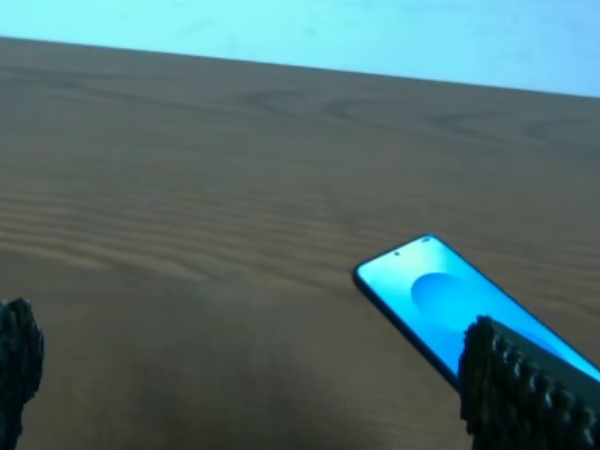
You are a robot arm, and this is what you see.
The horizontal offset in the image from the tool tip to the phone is 11 centimetres to the right.
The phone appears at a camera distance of 31 centimetres.
